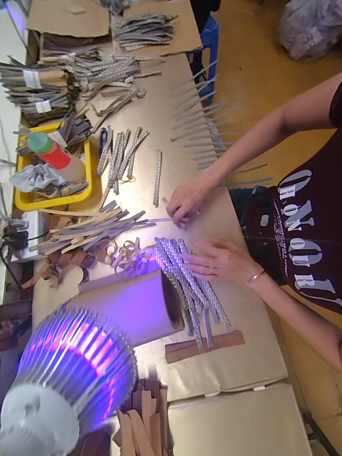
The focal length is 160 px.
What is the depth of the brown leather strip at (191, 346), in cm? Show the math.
Endpoints: (165, 354), (243, 335)
Actual size ~ 17.0 cm
Size in pixels = sqrt((243 - 165)**2 + (354 - 335)**2) = 80 px
Depth = focal length * actual size / size in pixels = 160 * 17.0 / 80 = 34.0 cm
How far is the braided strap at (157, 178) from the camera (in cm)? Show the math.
Endpoints: (159, 150), (155, 207)
Actual size ~ 15.8 cm
Size in pixels = sqrt((159 - 155)**2 + (207 - 150)**2) = 57 px
Depth = focal length * actual size / size in pixels = 160 * 15.8 / 57 = 44.4 cm
